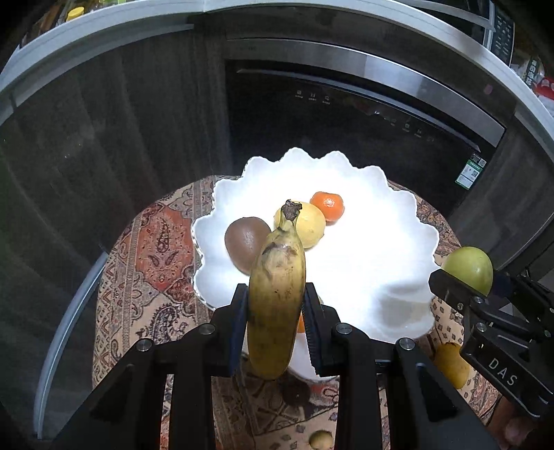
Prompt: So how far away from us is the surface at (230,389) in this picture?
Response: 17.3 centimeters

Prompt: depth check: the surface at (246,159) vs the surface at (324,126), which is farther
Response: the surface at (246,159)

Prompt: does the camera sit more than 20 centimeters from the surface at (291,217)
Response: no

Prompt: Find the distance between the surface at (119,307) and the camera.
Response: 21.1 centimeters

Prompt: What's the 3D distance the surface at (230,389) to the surface at (119,307)?
Response: 17.3 centimeters

Prompt: Between the surface at (238,321) and the surface at (166,216), which is at greater depth?
Response: the surface at (166,216)

